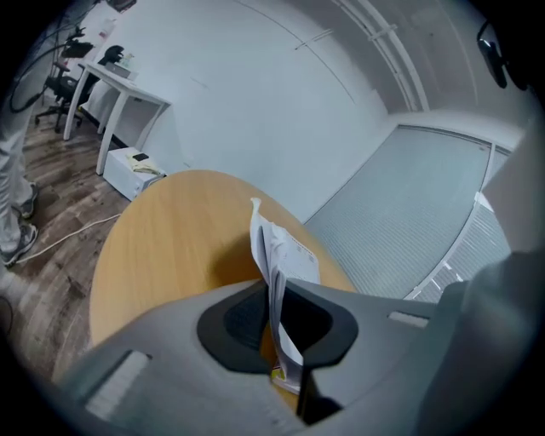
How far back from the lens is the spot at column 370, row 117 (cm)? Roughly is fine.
113
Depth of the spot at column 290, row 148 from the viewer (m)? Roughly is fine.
1.23
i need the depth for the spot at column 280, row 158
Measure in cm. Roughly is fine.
127
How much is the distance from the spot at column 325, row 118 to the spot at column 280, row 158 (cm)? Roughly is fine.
68
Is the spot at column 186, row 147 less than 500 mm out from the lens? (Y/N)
N
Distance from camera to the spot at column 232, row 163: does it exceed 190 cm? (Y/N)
N
